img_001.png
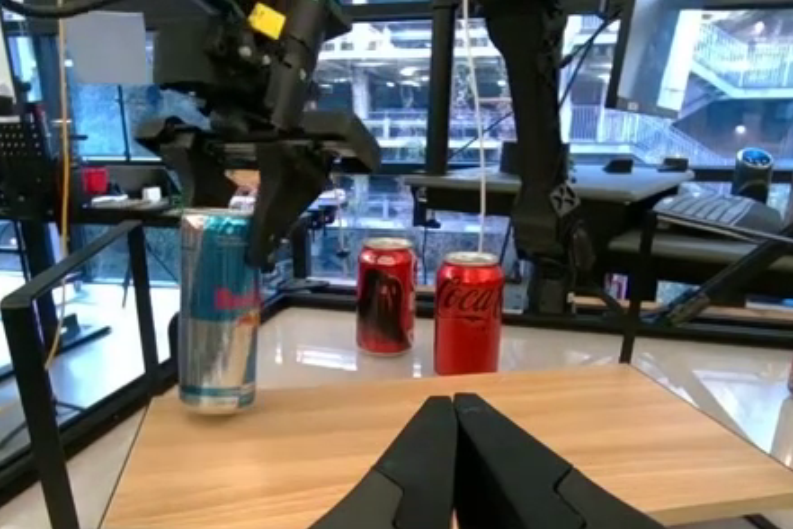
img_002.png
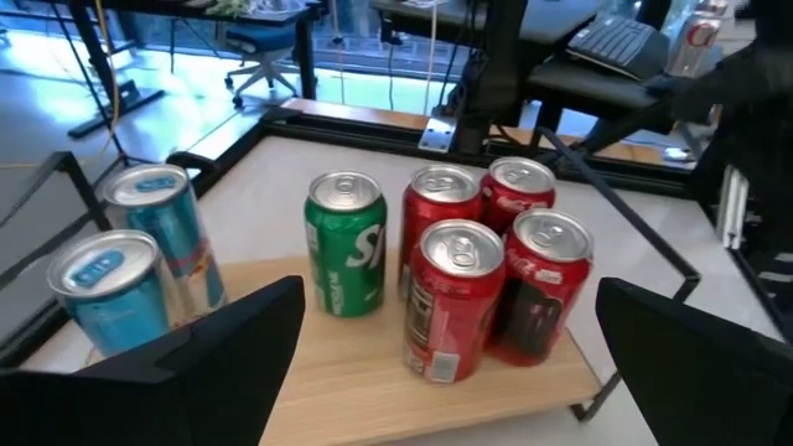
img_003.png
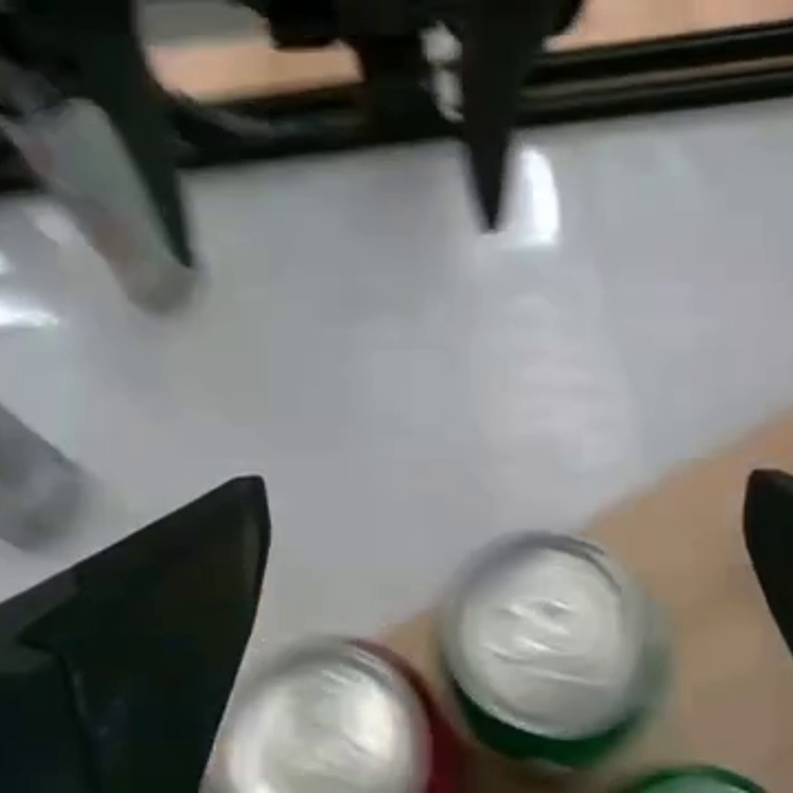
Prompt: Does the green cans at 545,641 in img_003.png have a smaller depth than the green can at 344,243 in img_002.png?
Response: yes

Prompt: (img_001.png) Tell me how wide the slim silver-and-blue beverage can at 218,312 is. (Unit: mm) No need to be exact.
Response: 50 mm

